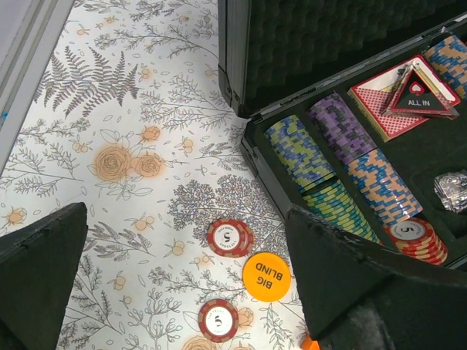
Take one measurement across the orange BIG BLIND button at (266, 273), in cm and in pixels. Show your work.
Real size ~ 4.8 cm
Opposite edges: (266, 252), (266, 301)
Size in the image = 301 - 252 = 49 px
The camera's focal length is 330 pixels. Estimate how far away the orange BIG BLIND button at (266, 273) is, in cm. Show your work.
Distance = focal length * real size / size in the image = 330 * 4.8 / 49 = 32.3 cm
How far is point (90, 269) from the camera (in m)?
0.342
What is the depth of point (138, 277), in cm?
34.0
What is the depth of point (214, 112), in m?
0.397
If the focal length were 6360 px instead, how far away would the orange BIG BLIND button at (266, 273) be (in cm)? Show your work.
Distance = focal length * real size / size in the image = 6360 * 4.8 / 49 = 623.0 cm
